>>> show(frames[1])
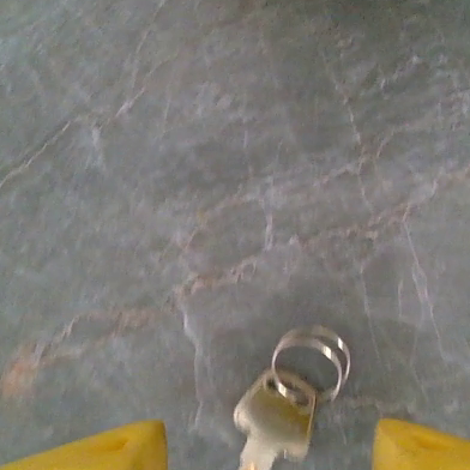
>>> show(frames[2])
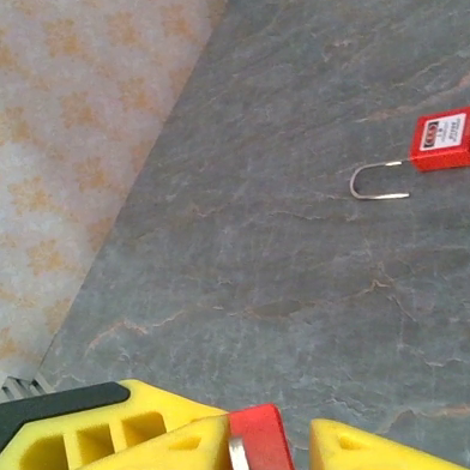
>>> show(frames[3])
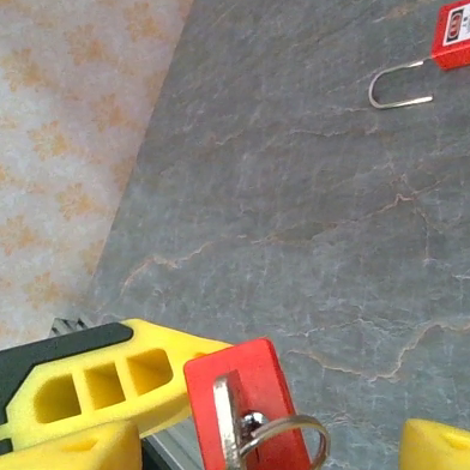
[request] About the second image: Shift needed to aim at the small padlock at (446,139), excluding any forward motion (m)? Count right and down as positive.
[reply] [0.127, -0.007]
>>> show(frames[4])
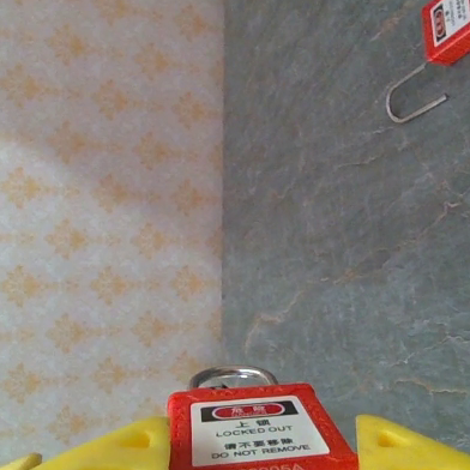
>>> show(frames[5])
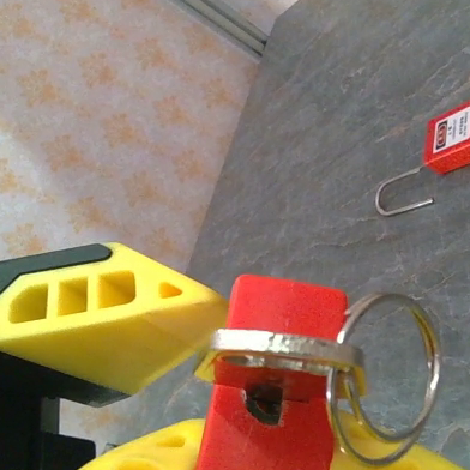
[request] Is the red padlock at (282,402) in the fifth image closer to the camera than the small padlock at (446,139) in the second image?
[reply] yes
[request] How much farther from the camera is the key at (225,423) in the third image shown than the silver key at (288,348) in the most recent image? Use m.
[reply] 0.024
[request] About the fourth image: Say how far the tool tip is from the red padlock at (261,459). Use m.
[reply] 0.007
